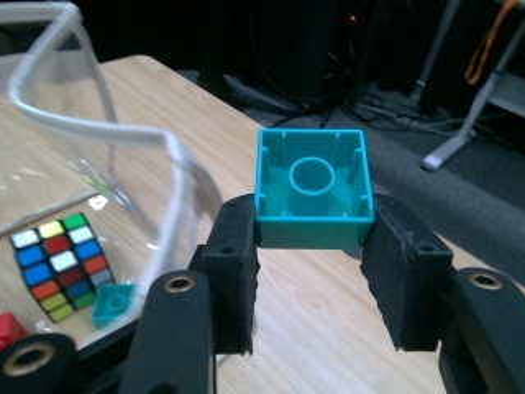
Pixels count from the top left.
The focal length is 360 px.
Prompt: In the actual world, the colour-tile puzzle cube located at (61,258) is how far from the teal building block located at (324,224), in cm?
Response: roughly 26.1 centimeters

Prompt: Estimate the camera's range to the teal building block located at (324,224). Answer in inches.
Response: Maybe 3.5 inches.

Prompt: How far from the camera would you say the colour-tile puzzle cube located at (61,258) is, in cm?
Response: Roughly 27.3 centimeters from the viewpoint.

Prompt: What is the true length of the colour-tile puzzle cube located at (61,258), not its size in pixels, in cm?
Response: I'd say 7.5 centimeters.

